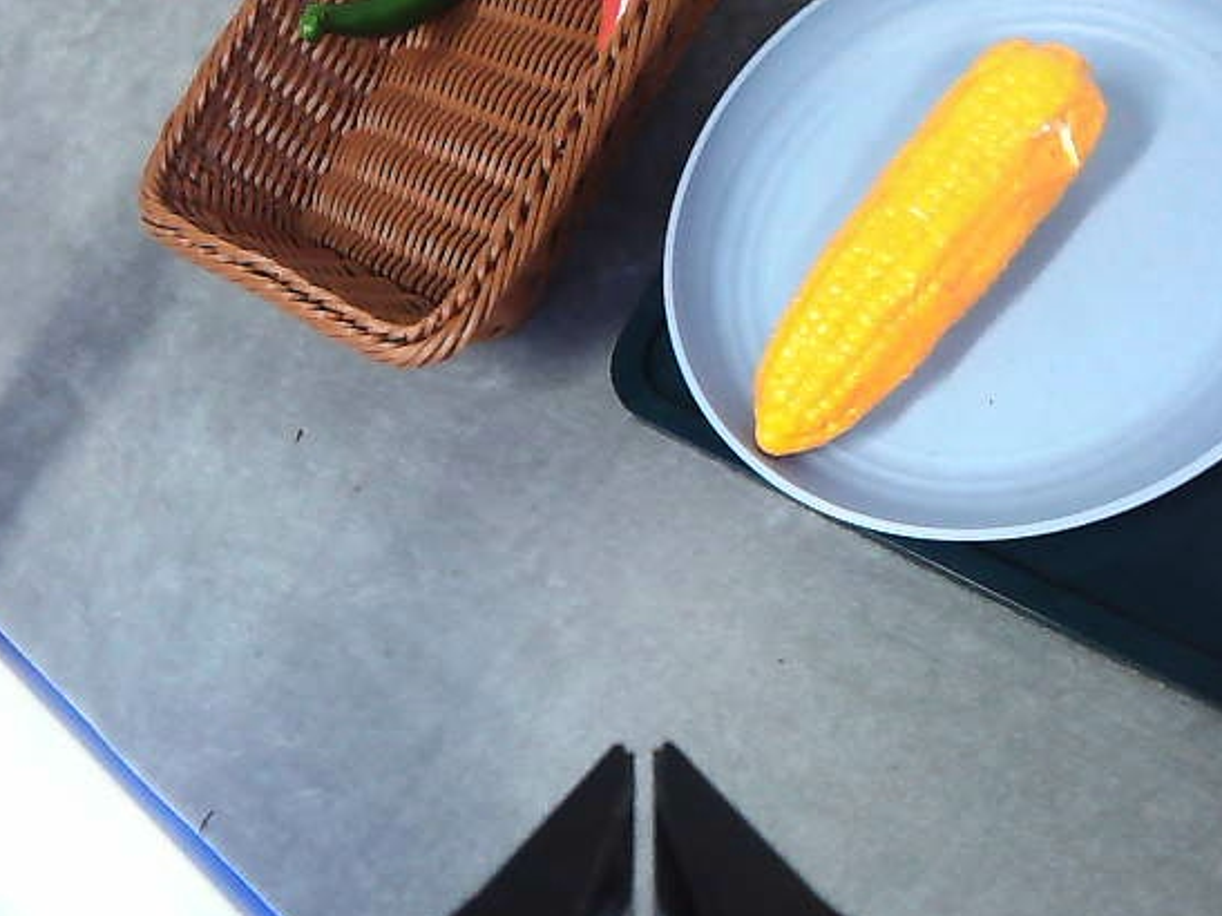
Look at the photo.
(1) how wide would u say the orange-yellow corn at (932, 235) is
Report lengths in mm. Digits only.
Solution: 43
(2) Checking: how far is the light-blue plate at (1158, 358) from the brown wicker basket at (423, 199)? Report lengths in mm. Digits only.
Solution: 279
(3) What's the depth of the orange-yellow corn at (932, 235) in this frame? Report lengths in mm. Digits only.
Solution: 279
